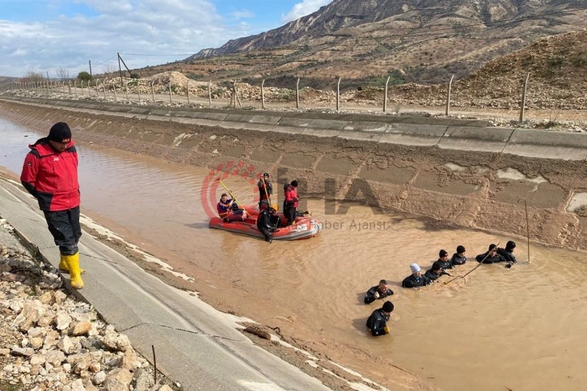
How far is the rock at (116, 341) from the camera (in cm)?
383.8
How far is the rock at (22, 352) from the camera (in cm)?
363.1
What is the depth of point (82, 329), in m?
4.074
